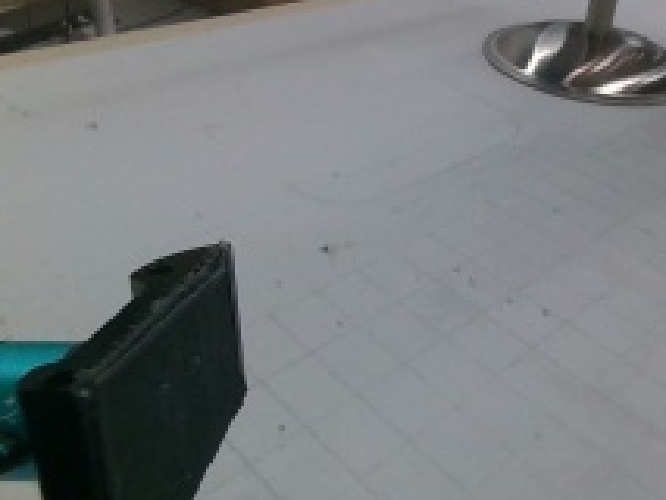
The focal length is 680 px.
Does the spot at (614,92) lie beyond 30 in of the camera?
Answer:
Nope.
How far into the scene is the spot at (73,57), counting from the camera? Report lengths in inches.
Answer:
~16.8 in.
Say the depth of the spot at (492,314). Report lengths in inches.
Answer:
~9.5 in.
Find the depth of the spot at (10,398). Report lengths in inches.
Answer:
~3.1 in.
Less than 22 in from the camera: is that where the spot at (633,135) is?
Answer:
Yep.
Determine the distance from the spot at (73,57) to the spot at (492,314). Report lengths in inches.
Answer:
~12.2 in.
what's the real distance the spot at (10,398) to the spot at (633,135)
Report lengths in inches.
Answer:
~13.9 in.
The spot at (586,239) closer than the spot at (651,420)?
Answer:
Nope.
